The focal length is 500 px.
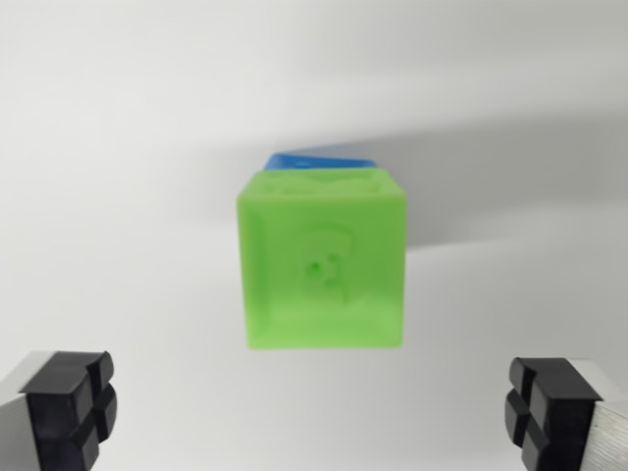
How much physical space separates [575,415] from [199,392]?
0.811 feet

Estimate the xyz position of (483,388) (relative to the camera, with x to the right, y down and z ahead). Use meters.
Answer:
(0.096, 0.090, 0.297)

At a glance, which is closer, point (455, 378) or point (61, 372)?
point (61, 372)

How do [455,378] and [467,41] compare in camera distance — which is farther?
[455,378]

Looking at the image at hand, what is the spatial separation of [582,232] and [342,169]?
0.139 metres

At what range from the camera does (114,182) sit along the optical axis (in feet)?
0.855

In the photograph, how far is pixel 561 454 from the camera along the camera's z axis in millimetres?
92

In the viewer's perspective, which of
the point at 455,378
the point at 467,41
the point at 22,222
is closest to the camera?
the point at 467,41

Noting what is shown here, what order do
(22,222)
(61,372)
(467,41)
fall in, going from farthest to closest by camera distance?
1. (22,222)
2. (467,41)
3. (61,372)

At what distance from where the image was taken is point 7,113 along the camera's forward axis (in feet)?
0.821

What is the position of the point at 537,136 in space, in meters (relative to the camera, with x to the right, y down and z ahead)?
(0.109, -0.051, 0.253)

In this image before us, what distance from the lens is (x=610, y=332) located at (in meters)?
0.286

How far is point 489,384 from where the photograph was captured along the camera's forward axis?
296 mm

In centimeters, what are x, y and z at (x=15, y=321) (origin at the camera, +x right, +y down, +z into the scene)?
(-17.4, 4.8, 28.5)

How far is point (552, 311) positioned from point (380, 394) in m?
0.110

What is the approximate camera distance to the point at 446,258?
0.893ft

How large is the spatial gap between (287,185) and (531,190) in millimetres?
148

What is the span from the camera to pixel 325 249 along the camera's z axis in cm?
16.5

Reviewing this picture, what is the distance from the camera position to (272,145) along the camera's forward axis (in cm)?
25.5

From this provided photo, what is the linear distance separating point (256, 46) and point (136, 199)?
101 millimetres

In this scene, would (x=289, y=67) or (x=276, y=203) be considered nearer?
(x=276, y=203)

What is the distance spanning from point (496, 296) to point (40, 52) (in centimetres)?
26.6

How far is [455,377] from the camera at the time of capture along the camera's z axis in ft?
0.967
